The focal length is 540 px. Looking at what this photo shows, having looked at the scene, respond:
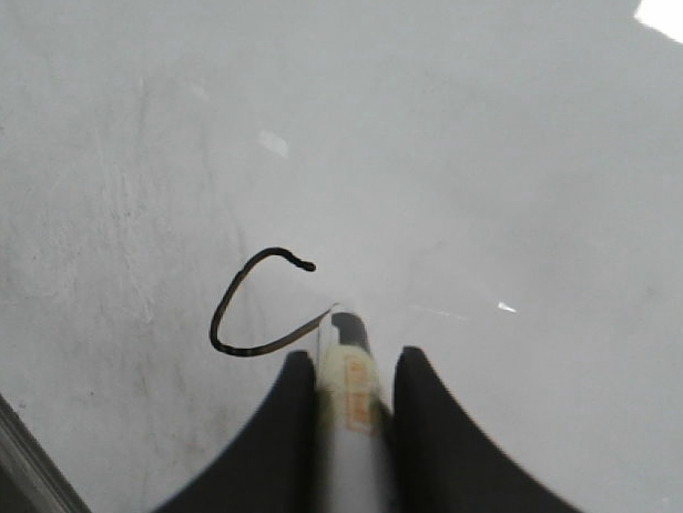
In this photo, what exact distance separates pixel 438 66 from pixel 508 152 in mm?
38

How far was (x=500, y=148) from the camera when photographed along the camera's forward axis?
177 mm

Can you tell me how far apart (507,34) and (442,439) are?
0.144m

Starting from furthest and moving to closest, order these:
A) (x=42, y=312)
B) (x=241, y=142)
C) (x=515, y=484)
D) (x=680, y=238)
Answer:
1. (x=42, y=312)
2. (x=241, y=142)
3. (x=680, y=238)
4. (x=515, y=484)

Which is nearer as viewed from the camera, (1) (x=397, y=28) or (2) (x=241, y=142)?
(1) (x=397, y=28)

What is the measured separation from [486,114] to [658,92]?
1.96 inches

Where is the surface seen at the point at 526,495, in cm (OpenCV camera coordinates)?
(2.2, 2.8, 6.4)

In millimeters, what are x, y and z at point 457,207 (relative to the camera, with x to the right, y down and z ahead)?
(39, -17, 182)

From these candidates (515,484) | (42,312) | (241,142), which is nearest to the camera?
(515,484)

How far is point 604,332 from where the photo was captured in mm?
168

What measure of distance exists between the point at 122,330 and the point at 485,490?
0.198 metres

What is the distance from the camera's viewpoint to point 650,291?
0.163 metres

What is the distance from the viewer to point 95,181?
0.235 meters

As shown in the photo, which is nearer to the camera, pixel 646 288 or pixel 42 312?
pixel 646 288

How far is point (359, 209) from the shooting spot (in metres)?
0.194

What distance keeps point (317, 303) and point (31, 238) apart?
5.57 inches

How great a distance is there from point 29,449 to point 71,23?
18.9cm

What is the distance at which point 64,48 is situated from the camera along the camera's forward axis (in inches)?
9.47

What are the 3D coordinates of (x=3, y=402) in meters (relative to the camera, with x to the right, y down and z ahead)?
(-0.155, 0.067, 0.255)

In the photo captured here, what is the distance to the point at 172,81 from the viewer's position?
0.725 feet

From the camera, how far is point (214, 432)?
21.7 cm

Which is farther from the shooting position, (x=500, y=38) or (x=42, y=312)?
(x=42, y=312)

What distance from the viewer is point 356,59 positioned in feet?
0.636
